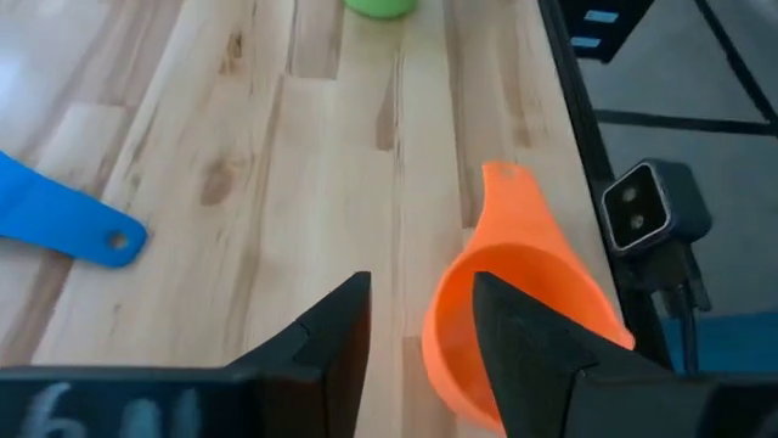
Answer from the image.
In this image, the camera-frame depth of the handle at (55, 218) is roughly 207mm.
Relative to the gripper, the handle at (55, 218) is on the left.
